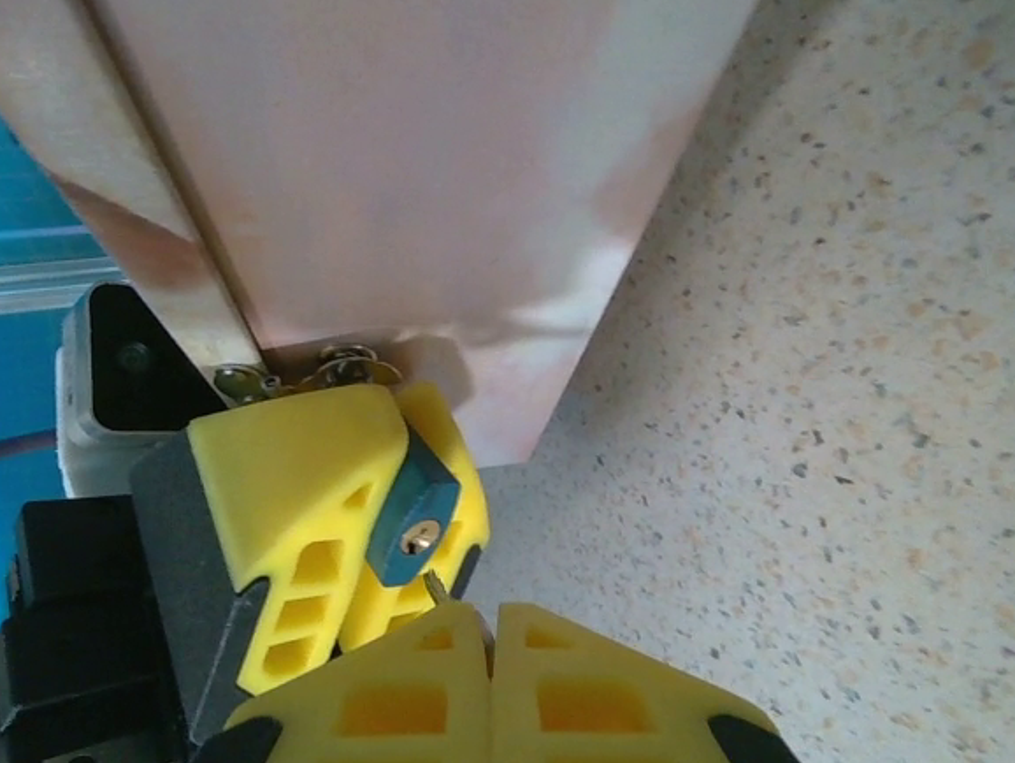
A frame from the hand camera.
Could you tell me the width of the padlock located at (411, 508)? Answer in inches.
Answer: About 0.5 inches, judging by the image.
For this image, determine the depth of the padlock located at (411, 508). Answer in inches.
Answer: Around 4.7 inches.
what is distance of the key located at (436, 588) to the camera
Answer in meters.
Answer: Approximately 0.143 meters.
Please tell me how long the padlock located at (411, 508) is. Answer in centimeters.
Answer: It's about 2.6 centimeters long.
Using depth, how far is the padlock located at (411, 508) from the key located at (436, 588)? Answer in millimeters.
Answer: About 31 millimeters apart.
